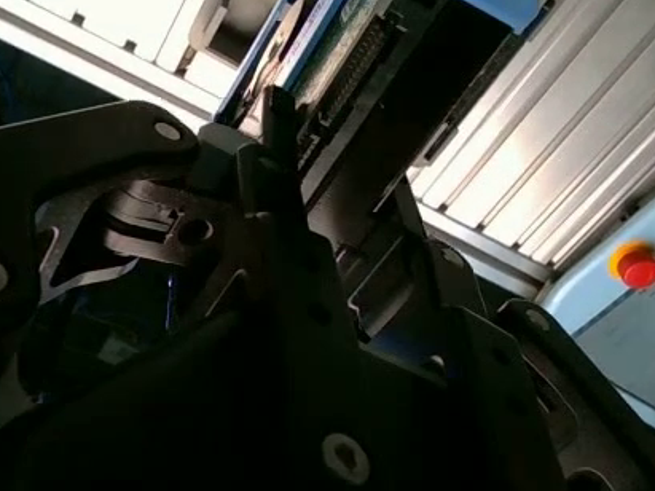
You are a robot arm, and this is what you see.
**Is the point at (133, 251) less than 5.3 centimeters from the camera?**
No.

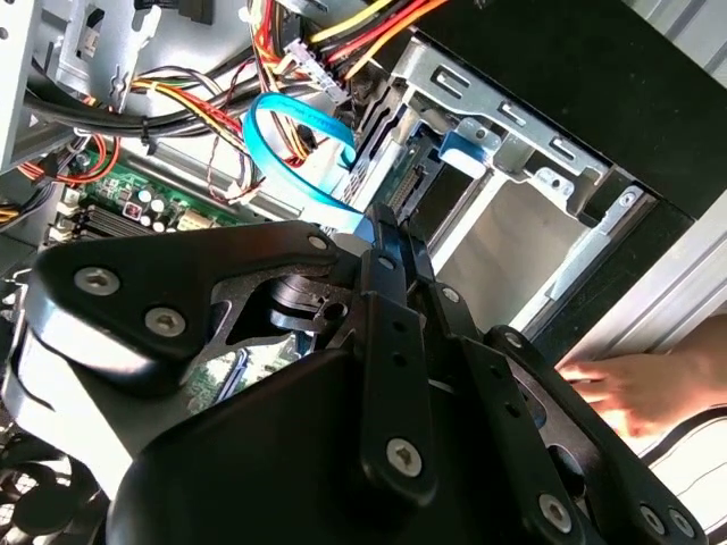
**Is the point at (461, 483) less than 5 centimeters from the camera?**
No.

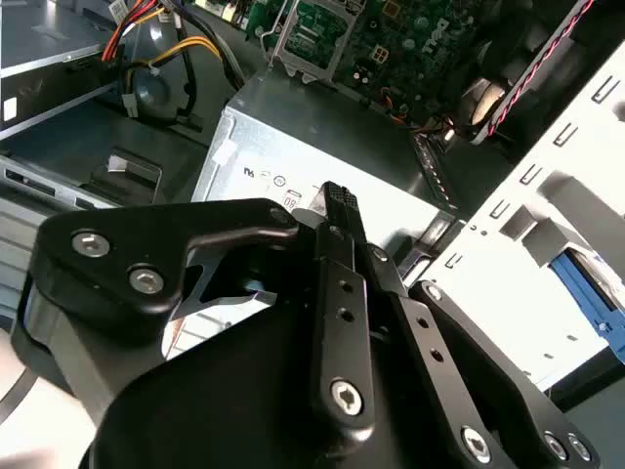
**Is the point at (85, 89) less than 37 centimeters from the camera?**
Yes.

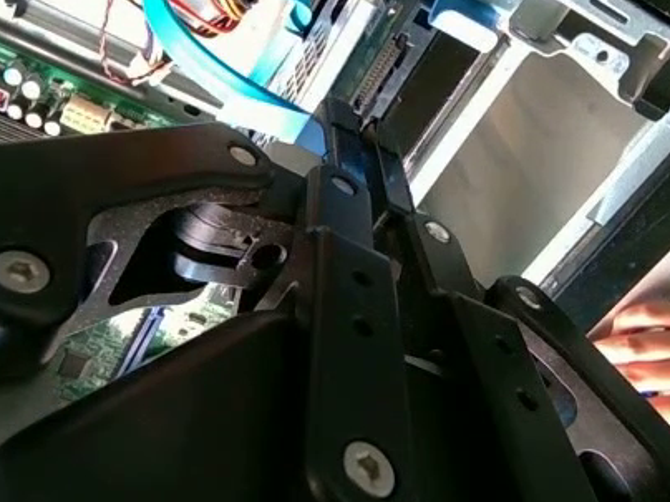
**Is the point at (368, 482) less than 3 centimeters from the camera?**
No.

